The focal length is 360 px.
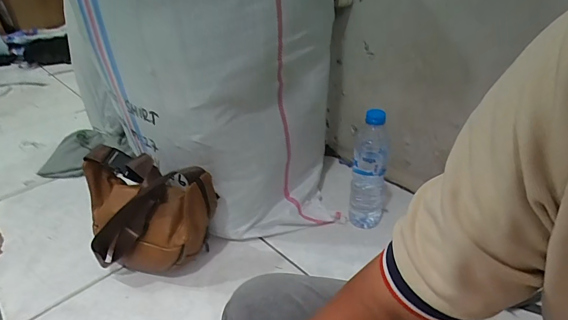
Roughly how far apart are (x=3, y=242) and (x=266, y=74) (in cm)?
62.3

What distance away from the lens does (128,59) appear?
55.0cm

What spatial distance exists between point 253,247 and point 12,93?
1.487 meters

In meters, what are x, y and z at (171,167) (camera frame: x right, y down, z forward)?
(-0.210, 0.015, 0.673)

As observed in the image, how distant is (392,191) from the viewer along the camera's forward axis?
0.799 meters

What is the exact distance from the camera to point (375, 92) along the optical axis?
0.829 metres

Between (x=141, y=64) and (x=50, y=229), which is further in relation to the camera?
(x=50, y=229)

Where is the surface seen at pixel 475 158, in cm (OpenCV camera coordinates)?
(11.7, -0.1, 22.0)

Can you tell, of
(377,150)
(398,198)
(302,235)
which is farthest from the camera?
(398,198)

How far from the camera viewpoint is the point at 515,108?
19.4 cm

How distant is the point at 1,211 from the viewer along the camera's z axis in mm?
789

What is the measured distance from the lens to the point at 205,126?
1.845ft

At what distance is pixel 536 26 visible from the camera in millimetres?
540

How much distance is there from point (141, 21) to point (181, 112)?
13.7 cm

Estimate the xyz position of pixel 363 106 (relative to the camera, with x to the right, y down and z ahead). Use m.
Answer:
(0.190, -0.129, 0.860)

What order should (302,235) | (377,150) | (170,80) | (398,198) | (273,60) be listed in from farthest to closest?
(398,198)
(302,235)
(377,150)
(273,60)
(170,80)

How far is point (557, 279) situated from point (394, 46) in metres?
0.622

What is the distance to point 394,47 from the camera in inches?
28.94

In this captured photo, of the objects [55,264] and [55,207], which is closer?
[55,264]

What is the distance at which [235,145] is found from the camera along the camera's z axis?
23.91 inches

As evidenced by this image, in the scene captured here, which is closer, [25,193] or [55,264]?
[55,264]

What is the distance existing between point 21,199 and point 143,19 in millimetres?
598

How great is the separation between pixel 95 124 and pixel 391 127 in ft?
2.627
